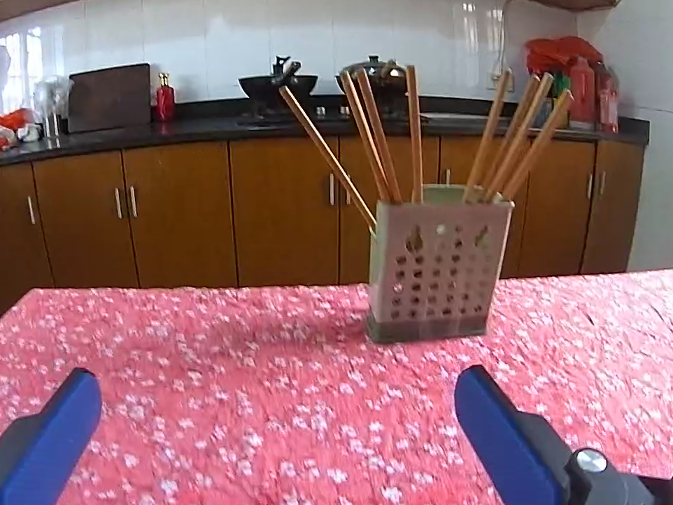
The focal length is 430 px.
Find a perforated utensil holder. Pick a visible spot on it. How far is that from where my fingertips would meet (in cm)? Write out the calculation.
Where the fingertips would meet: at (278, 365), depth ≈ 13.1 cm
Perforated utensil holder: at (438, 249), depth ≈ 37.1 cm
Ahead = object depth − fingertip depth = 37.1 − 13.1 = 24.0 cm
Right of the fingertips ≈ 14.5 cm
Down from the fingertips ≈ -3.8 cm
Distance = √(ahead² + right² + down²) = √(24.0² + 14.5² + (-3.8)²) = 28.3 cm
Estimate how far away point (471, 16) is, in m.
1.763
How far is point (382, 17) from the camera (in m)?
1.770
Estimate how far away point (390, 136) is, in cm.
141.9
